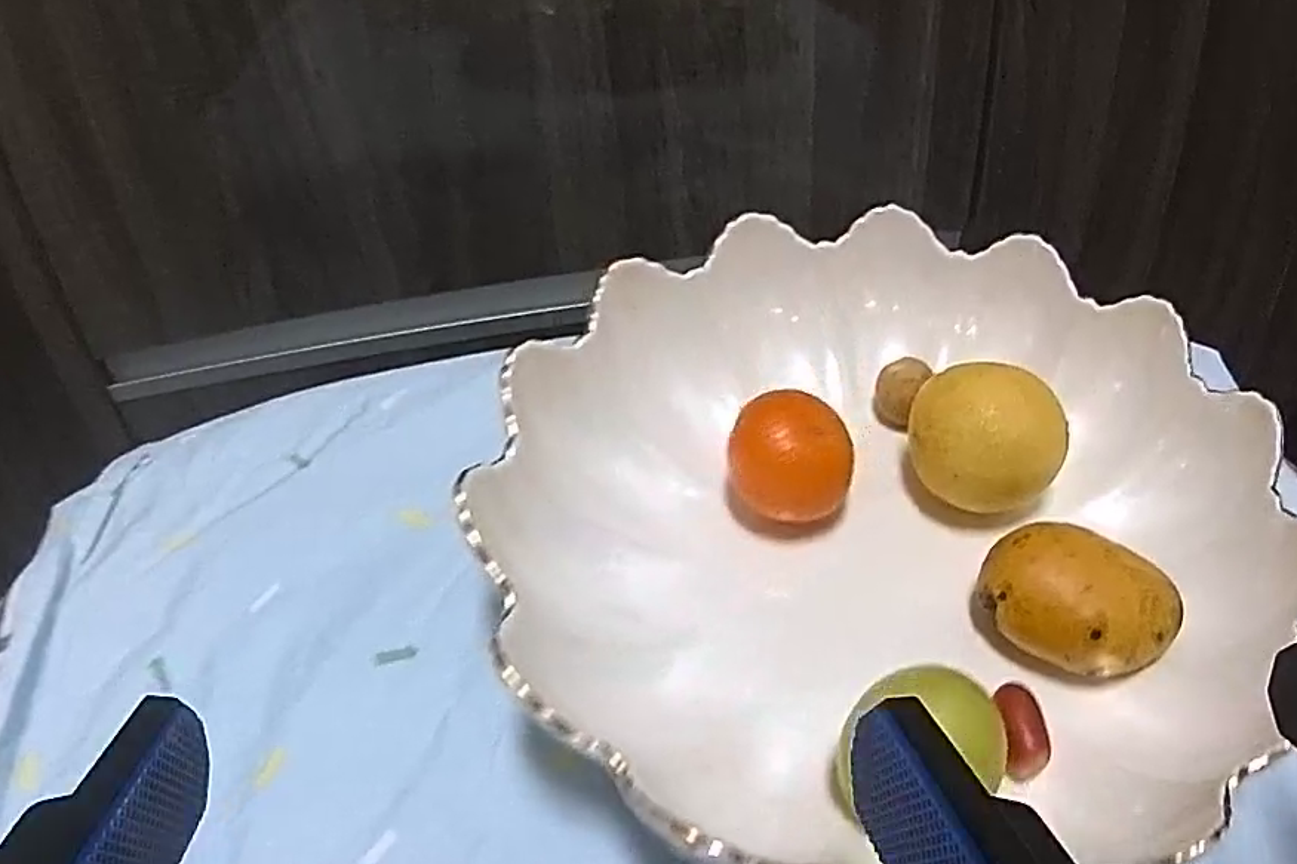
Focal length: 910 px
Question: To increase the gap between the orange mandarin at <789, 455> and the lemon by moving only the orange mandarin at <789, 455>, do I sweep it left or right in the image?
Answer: left

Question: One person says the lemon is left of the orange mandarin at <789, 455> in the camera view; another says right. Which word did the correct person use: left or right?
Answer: right

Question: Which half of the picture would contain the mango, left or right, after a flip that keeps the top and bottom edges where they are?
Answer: left

